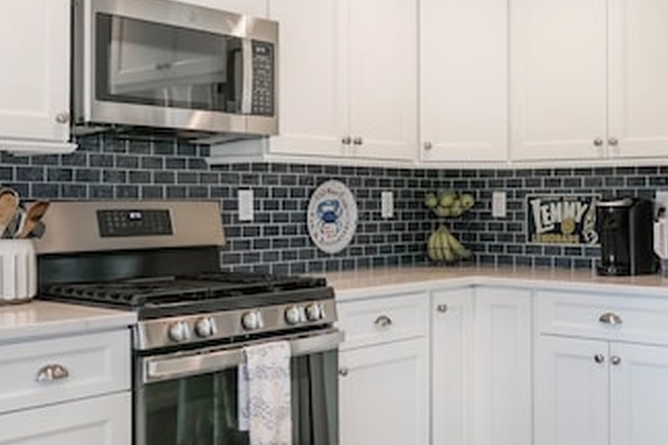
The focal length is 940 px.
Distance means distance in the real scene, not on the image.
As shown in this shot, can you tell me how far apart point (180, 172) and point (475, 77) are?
1333 millimetres

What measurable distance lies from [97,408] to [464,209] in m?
2.28

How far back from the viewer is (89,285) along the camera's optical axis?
297cm

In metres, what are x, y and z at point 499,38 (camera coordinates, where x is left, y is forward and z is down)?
(-0.71, 3.97, -0.79)

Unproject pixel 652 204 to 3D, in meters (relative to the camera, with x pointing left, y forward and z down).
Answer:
(-1.28, 3.70, -0.07)

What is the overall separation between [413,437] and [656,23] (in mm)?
1821

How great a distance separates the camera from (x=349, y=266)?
4.10 metres

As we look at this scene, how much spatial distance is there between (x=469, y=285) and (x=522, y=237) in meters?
0.68

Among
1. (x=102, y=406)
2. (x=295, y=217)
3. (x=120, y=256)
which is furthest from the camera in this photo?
(x=295, y=217)

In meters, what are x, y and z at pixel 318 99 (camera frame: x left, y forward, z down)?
(0.06, 3.55, -0.46)

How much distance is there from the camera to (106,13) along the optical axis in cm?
281

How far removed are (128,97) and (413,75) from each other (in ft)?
4.75

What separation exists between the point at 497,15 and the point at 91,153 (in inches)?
71.4

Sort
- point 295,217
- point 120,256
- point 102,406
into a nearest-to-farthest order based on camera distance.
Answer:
point 102,406, point 120,256, point 295,217

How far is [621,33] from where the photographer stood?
3623 millimetres

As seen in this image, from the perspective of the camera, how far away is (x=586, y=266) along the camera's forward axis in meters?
4.05

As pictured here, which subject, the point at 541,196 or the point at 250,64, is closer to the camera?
the point at 250,64

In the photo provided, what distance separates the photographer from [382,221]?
14.0 ft

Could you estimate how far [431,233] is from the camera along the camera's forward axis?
4.48m

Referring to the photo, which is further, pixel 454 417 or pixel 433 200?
pixel 433 200

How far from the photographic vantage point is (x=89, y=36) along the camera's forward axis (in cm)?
278

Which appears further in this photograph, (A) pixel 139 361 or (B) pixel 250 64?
(B) pixel 250 64

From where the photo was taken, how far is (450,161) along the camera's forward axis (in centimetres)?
397
